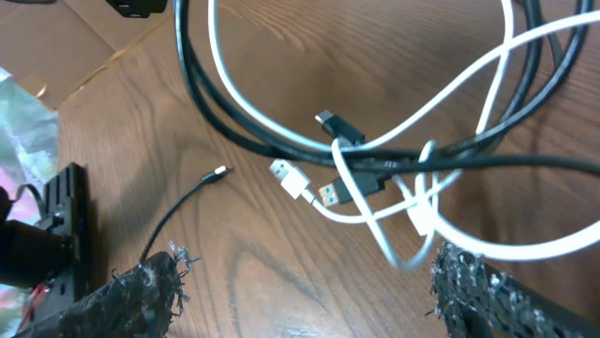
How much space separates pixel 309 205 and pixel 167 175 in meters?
0.220

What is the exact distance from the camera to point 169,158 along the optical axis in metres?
0.423

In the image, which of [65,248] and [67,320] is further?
[65,248]

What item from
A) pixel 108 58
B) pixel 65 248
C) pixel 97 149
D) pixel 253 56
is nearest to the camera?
pixel 65 248

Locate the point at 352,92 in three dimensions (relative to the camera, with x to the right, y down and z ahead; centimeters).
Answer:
(6.2, -8.5, 34.5)

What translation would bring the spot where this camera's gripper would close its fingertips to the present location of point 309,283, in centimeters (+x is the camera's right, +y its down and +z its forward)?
(1.0, 5.8, 15.0)

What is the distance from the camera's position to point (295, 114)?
364 mm

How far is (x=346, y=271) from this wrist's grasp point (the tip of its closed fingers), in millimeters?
156

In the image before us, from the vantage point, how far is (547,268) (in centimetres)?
18.8

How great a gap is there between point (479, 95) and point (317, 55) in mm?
213

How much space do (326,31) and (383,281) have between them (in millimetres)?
351

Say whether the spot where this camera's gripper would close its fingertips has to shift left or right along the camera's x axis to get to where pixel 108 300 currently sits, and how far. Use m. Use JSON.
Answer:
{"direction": "left", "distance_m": 0.041}

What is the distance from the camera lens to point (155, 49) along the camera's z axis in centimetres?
68.5

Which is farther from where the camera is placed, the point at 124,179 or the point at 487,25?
the point at 124,179

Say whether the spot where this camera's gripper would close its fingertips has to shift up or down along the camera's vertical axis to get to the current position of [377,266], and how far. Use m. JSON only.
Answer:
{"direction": "down", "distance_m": 0.040}

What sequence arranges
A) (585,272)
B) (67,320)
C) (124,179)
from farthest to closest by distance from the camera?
(124,179) > (585,272) > (67,320)

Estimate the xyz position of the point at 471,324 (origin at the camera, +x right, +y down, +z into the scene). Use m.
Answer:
(0.046, 0.042, 0.080)

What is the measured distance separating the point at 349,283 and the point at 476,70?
8.83 inches

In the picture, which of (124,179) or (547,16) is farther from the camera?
(124,179)

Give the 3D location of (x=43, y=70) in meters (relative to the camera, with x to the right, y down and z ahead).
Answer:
(-0.597, -0.227, 0.709)

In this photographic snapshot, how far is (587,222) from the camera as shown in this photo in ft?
0.629

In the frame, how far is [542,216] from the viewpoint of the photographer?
0.668ft

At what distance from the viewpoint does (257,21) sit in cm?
54.5

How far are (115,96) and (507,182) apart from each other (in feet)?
2.249

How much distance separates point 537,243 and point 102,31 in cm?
90.3

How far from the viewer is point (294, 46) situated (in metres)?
0.449

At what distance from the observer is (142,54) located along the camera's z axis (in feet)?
2.297
